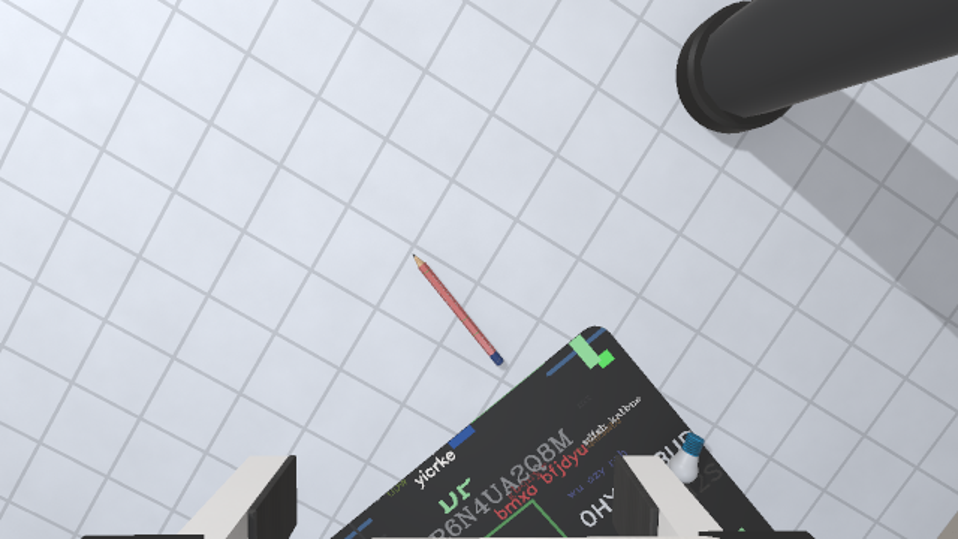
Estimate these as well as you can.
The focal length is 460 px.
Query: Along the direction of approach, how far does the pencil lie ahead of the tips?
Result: 251 mm.
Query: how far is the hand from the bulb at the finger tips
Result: 327 mm.
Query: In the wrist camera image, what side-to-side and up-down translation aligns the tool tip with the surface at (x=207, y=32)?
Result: 184 mm to the left and 208 mm up.
